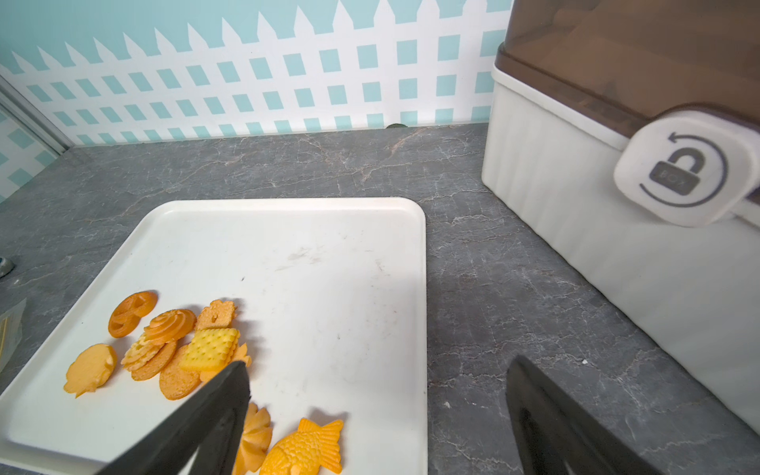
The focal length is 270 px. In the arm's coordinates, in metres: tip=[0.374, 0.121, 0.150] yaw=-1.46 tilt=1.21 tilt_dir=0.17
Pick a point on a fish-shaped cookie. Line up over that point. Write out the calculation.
Fish-shaped cookie: pixel (304, 447)
Going straight down, the gripper lands at: (400, 437)
Gap right in the image ≈ -0.067 m
Gap up in the image ≈ -0.007 m
Image right, in the arm's axes = (cos(yaw), sin(yaw)) = (cos(-1.46), sin(-1.46)) = (0.111, -0.994)
Image up, in the arm's axes = (-sin(yaw), cos(yaw)) = (0.994, 0.111)
Move = gap right × image right + gap up × image up = -0.067 × (0.111, -0.994) + (-0.007) × (0.994, 0.111) = (-0.014, 0.066) m
Goal = tip + move = (0.374, 0.121) + (-0.014, 0.066) = (0.360, 0.187) m
Length of the move = √((-0.014)² + 0.066²) = 0.067 m
Lined up before moving (within 0.02 m)? 0.067 ≥ 0.02, so no
